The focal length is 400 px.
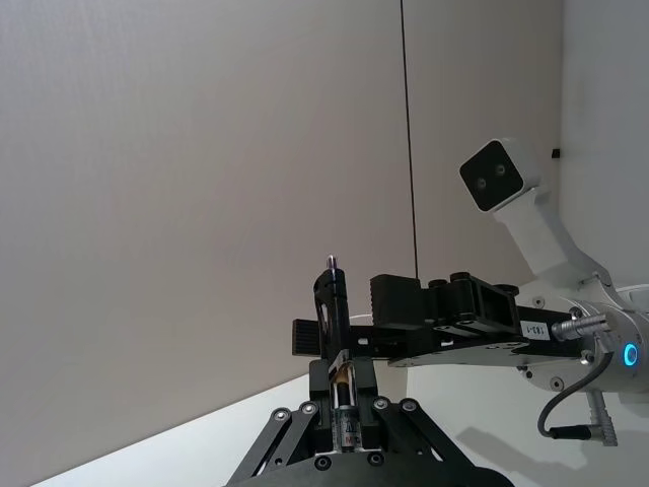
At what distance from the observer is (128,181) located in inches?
16.17

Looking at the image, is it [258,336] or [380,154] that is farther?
[380,154]

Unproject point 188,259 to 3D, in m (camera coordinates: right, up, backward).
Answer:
(-0.157, -0.024, -0.453)

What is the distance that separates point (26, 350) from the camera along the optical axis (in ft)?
1.256

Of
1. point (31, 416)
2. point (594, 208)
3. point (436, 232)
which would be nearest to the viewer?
point (31, 416)

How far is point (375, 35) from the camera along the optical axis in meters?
0.533

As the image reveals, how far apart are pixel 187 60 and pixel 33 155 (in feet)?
0.577

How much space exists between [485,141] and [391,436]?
25.12 inches

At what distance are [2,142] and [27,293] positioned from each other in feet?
0.462

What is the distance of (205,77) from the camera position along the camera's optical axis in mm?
434

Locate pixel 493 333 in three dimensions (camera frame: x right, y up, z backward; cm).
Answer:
(7.9, -4.5, -18.7)

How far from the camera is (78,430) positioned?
1.360ft

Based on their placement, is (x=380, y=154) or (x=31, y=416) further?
(x=380, y=154)

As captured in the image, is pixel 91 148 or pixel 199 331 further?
pixel 199 331

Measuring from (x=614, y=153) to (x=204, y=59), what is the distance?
2.334ft

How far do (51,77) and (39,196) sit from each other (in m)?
0.111

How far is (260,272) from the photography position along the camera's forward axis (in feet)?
1.639

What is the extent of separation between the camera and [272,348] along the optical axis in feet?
1.723

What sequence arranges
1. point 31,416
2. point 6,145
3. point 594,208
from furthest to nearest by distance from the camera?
point 594,208 > point 31,416 > point 6,145

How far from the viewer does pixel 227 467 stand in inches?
15.75

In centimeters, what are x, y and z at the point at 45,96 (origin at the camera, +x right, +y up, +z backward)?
(-26.0, 13.1, -36.6)

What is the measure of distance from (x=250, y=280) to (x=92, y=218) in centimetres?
18.6

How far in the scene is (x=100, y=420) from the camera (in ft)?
1.396
